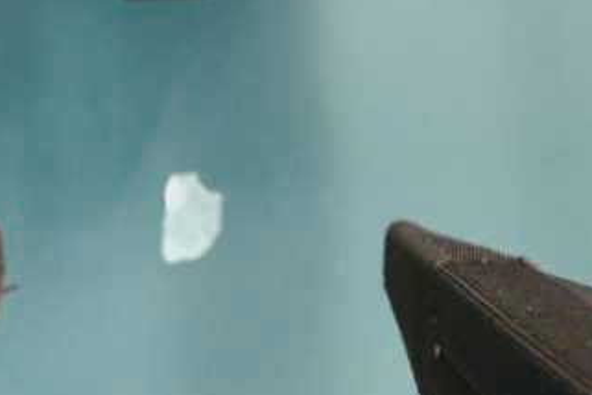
<question>The length of the small pale scrap at (x=190, y=218) is what? (Unit: inches) Reply in plain English.</question>
<answer>0.7 in end to end.</answer>
<question>Find the true width of the small pale scrap at (x=190, y=218). (Unit: inches) Reply in plain English.</question>
<answer>Close to 0.5 in.</answer>
<question>depth from camera for the small pale scrap at (x=190, y=218)
(Unit: inches) Reply in plain English.</question>
<answer>It's about 9.5 in away.</answer>
